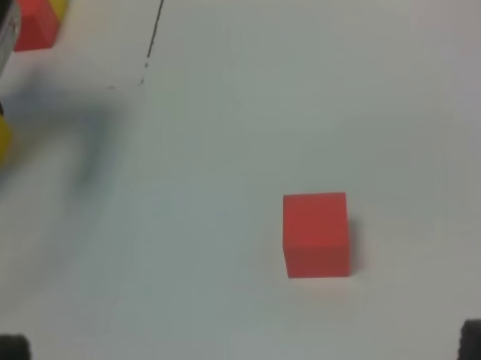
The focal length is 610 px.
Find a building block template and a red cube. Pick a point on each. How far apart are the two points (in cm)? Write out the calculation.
Building block template: at (36, 7), depth ≈ 56.4 cm
Red cube: at (316, 234), depth ≈ 37.3 cm
Gap in the image plane ≈ 30.1 cm
Depth gap = 56.4 - 37.3 = 19.1 cm
Total distance = √(gap in the image plane² + depth gap²) = √(30.1² + 19.1²) = 35.6 cm
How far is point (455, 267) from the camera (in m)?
0.381
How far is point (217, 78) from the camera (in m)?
0.526
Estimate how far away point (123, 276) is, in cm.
41.9
